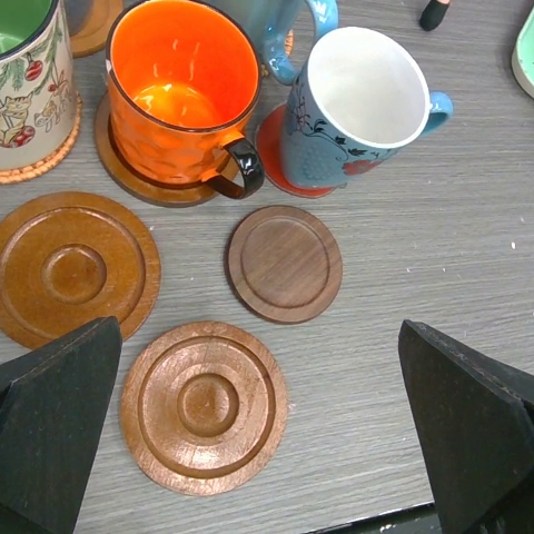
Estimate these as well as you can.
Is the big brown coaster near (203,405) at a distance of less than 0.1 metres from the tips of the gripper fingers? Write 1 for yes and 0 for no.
0

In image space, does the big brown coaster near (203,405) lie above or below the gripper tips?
below

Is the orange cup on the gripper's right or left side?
left

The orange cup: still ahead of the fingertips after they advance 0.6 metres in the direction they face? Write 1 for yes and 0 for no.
0

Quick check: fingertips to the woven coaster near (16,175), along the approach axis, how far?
around 0.168 metres

